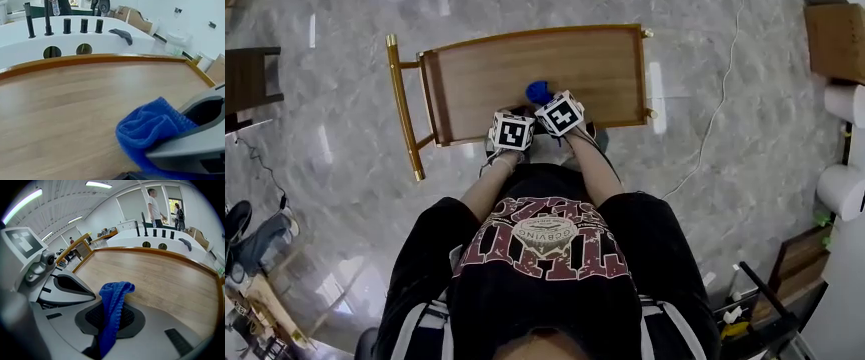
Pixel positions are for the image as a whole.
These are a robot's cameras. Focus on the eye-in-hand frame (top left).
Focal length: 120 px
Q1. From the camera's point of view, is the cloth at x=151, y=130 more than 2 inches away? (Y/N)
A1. Y

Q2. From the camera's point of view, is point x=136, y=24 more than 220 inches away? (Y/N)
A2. N

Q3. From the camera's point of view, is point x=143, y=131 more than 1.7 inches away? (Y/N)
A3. Y

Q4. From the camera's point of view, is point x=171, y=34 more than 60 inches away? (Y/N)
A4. Y

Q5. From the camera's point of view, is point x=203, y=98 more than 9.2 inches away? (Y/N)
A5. N

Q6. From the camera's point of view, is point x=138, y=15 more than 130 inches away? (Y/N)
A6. N

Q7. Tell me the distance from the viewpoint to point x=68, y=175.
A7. 3.8 inches

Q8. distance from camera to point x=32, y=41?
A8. 23.6 inches

